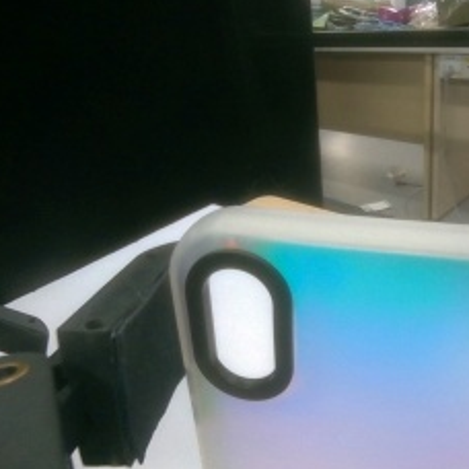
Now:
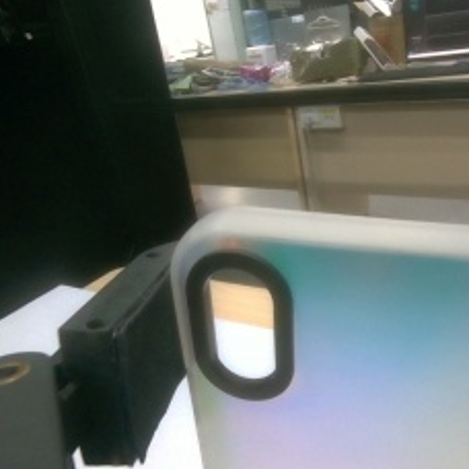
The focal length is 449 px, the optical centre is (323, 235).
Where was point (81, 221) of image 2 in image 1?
[213, 151]
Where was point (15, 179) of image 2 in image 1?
[162, 104]
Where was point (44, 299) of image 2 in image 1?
[200, 214]
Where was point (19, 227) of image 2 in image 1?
[161, 150]
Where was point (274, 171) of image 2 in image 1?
[401, 122]
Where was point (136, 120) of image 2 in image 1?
[275, 55]
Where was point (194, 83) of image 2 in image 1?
[330, 22]
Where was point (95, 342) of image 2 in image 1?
on the gripper
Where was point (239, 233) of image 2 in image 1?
moved
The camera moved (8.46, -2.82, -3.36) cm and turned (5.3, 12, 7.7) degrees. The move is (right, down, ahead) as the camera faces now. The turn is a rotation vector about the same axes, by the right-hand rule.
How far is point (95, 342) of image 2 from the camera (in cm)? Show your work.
Match in image 1: it moves with the camera, so can't triangulate
Depth ≈ 6.7 cm
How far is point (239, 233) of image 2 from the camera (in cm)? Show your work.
Match in image 1: it moved, so can't triangulate
Depth ≈ 6.9 cm
